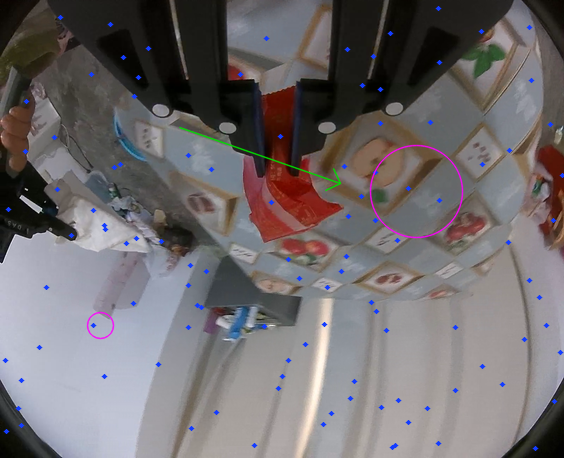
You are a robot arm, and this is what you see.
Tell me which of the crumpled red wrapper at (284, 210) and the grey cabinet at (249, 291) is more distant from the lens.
the grey cabinet
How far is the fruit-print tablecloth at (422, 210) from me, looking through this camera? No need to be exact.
11 in
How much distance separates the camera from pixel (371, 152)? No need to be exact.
9 in
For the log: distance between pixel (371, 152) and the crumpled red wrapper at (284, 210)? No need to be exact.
7 in
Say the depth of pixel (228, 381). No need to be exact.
44 in
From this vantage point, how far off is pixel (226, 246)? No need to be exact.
18 in
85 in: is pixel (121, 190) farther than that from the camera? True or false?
false
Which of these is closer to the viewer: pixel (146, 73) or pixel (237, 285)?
pixel (146, 73)
